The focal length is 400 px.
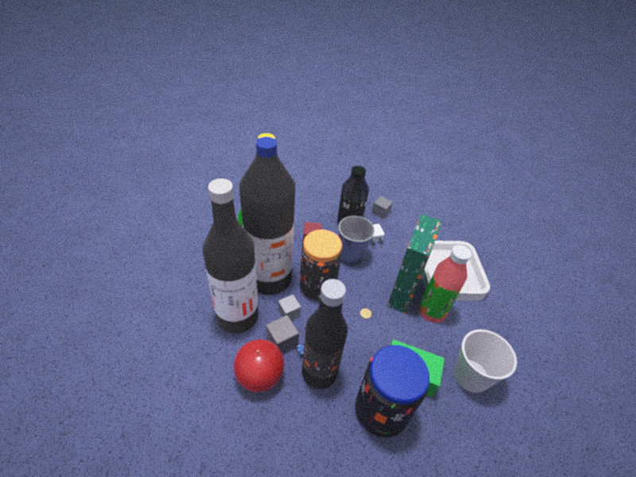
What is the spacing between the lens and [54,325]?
2.257 ft

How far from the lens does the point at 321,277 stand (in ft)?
2.321

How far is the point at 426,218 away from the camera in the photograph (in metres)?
0.697

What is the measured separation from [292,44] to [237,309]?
1.338 metres

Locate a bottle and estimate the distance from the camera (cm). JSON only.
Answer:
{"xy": [325, 338], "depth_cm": 53.8}

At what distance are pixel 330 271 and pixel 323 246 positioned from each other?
0.154 ft

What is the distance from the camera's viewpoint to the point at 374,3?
208.8 cm

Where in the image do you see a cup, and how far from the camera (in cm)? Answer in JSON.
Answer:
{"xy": [485, 359], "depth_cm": 67.8}

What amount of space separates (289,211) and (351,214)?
0.841ft

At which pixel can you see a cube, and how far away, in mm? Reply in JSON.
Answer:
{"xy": [381, 207], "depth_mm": 917}

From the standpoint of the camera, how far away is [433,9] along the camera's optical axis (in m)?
2.086

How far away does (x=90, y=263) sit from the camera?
785mm

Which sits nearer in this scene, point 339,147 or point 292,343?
point 292,343

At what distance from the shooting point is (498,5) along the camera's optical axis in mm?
2234

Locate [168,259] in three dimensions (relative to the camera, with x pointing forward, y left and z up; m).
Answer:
(0.807, 0.302, -0.043)

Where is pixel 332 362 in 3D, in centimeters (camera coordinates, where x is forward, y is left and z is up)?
(58.4, -2.2, -18.2)

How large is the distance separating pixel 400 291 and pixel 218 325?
333mm

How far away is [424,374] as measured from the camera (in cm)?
52.9

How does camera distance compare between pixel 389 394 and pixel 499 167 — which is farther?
pixel 499 167
